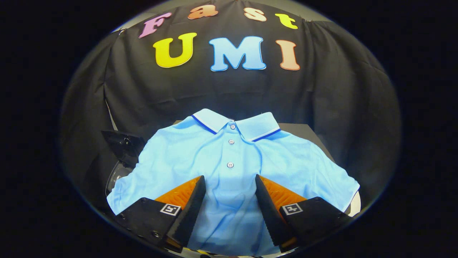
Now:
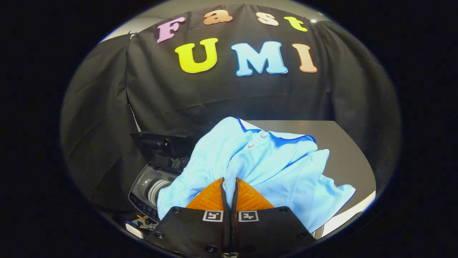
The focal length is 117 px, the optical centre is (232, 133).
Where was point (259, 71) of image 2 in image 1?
[235, 66]
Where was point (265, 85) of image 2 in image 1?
[240, 81]
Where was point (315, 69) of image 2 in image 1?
[297, 67]
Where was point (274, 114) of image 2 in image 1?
[248, 112]
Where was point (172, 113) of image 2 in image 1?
[145, 109]
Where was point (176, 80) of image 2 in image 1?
[151, 75]
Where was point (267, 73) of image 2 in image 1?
[243, 69]
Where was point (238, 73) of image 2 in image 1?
[213, 68]
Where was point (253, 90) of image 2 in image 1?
[227, 86]
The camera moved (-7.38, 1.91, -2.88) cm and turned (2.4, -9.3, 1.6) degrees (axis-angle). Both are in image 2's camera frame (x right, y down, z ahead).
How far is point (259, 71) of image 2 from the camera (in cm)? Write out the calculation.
In image 1: (235, 66)
Lens distortion: too large to triangulate
Depth ≈ 67.6 cm
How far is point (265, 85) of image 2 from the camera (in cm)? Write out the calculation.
In image 1: (240, 81)
Lens distortion: too large to triangulate
Depth ≈ 72.2 cm
